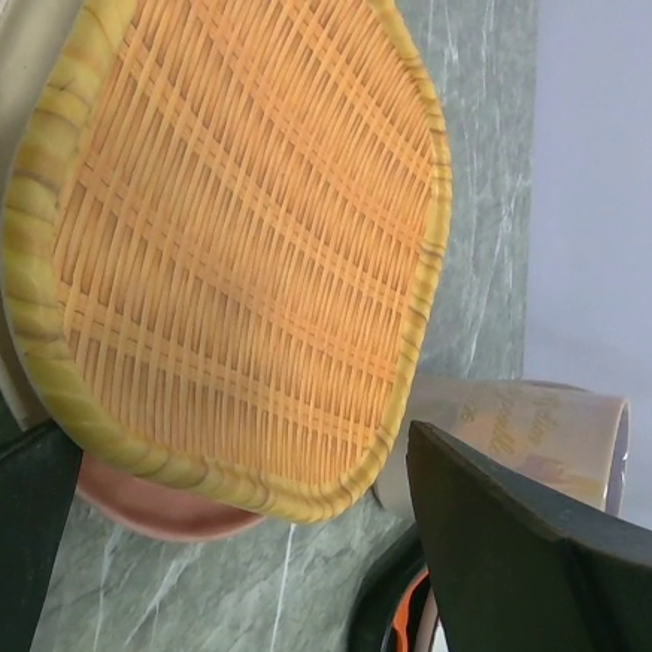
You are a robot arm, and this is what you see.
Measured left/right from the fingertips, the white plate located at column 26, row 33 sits 52 millimeters to the left.
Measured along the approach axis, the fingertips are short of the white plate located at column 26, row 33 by 65 millimeters.
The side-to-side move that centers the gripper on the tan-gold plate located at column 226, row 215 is 7 millimeters to the left.
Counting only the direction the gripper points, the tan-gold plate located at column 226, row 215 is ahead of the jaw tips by 72 millimeters.
